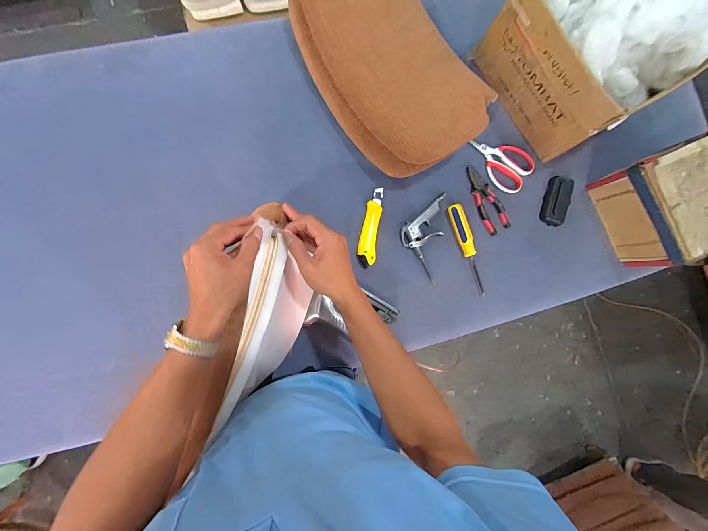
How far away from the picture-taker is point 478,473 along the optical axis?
292 mm

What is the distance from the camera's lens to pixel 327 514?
21.6cm

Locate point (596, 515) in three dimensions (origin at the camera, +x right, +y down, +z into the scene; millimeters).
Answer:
(878, 904, 1087)

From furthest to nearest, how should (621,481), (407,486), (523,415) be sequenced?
(523,415), (621,481), (407,486)

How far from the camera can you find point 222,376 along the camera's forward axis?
37.9 cm

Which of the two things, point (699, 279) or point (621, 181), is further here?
point (699, 279)

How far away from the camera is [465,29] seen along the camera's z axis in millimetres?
707

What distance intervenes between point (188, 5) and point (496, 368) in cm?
201.9

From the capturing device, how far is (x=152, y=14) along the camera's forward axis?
134.1 cm

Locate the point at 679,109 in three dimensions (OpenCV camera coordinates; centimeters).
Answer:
(76.3, -36.5, 70.6)

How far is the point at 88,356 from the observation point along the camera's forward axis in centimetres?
59.2

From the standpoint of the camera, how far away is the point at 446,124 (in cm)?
52.7

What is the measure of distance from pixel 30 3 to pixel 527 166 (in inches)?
82.60

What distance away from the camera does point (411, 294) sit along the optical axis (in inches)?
25.46

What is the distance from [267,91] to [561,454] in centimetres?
175.8

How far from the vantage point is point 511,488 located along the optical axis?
10.75 inches

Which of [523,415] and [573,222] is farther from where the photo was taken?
[523,415]

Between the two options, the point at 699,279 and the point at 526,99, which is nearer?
the point at 526,99

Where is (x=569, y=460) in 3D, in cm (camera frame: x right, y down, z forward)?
(93.6, 85.0, 130.9)

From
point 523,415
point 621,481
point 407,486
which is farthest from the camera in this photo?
point 523,415

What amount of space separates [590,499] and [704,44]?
1.43 metres

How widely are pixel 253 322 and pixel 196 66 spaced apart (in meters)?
0.55

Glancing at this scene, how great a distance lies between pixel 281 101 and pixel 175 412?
59.0 centimetres
